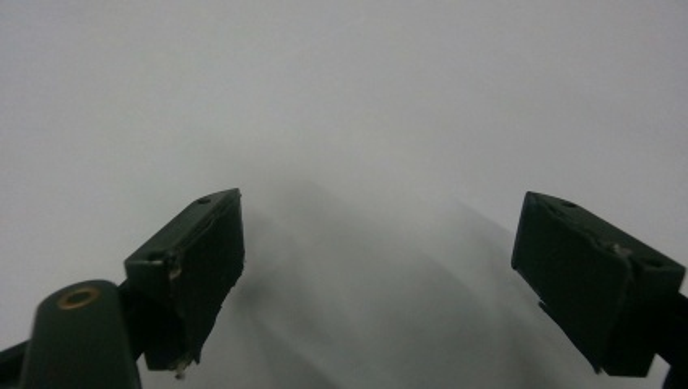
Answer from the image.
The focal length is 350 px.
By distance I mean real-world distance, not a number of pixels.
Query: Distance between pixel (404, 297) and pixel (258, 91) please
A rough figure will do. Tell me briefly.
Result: Close to 110 millimeters.
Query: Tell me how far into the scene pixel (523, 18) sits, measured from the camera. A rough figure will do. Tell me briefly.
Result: Its depth is about 216 millimeters.
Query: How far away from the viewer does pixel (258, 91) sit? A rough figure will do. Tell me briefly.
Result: About 162 millimeters from the camera.
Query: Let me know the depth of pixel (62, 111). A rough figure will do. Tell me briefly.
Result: Around 145 millimeters.
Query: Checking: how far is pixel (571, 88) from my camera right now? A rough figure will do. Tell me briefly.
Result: About 188 millimeters from the camera.
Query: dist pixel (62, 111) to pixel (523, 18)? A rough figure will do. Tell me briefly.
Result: It comes to 249 millimeters.
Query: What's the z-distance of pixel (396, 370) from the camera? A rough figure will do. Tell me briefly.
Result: 117 millimeters or so.
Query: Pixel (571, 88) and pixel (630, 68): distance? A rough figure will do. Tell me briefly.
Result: Looks like 49 millimeters.
